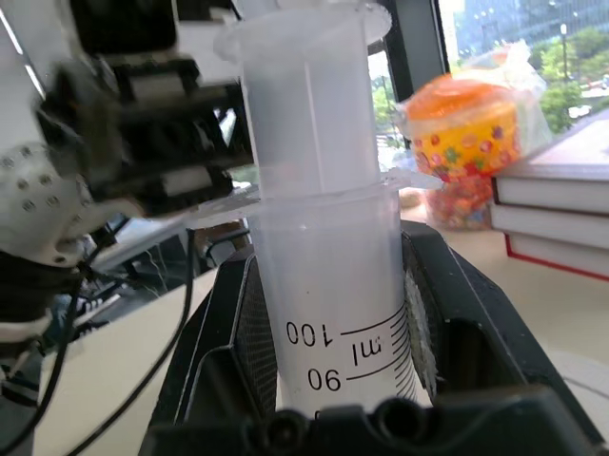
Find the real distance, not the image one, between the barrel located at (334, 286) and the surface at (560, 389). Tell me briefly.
Straight line: 4.0 centimetres.

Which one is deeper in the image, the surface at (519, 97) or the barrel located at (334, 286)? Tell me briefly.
The surface at (519, 97) is deeper.

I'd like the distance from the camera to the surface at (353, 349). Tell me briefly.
Somewhere near 7.9 centimetres.

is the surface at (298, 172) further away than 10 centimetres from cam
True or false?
False

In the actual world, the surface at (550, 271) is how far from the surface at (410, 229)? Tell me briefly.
About 42.6 centimetres, straight-line.

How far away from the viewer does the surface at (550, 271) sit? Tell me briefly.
Maybe 42.4 centimetres.

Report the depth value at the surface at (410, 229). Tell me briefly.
Maybe 8.7 centimetres.

